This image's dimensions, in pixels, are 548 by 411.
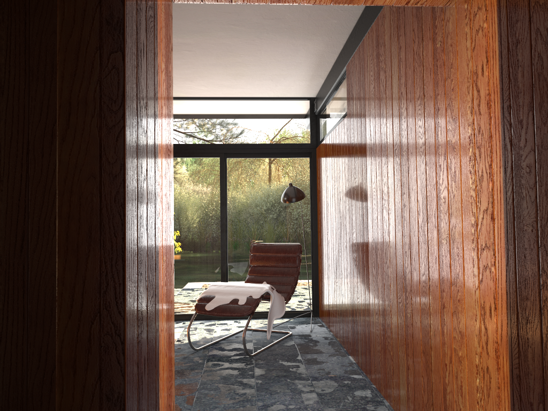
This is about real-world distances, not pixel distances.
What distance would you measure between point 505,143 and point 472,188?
0.87ft

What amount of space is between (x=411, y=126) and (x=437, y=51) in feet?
1.39

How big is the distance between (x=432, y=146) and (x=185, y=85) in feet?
11.6

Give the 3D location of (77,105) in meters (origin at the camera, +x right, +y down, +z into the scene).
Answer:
(-0.44, -0.23, 1.08)

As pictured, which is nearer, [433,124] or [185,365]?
[433,124]

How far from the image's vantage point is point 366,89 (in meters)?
3.27

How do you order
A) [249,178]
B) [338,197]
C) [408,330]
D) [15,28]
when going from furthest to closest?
[249,178] → [338,197] → [408,330] → [15,28]

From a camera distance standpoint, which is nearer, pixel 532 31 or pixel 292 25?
pixel 532 31

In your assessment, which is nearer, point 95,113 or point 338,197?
point 95,113

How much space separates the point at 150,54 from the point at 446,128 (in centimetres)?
124

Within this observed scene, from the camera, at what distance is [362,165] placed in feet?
11.2

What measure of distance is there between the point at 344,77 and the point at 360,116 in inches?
32.4

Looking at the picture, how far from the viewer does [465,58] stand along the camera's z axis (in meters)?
1.81

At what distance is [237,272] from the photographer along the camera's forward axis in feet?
18.1

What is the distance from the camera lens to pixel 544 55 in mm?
1332

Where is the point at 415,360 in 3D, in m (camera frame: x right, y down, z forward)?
(0.71, 0.78, 2.39)

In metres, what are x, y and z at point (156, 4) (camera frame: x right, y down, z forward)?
(-0.37, -0.63, 1.49)

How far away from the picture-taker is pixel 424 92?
2.23 m

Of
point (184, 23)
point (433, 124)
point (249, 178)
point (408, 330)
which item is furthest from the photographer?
point (249, 178)

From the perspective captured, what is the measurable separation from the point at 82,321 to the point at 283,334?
3.77 metres

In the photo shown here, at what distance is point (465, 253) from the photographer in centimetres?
182

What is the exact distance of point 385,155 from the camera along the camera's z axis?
285 centimetres

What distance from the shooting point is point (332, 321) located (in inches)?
185
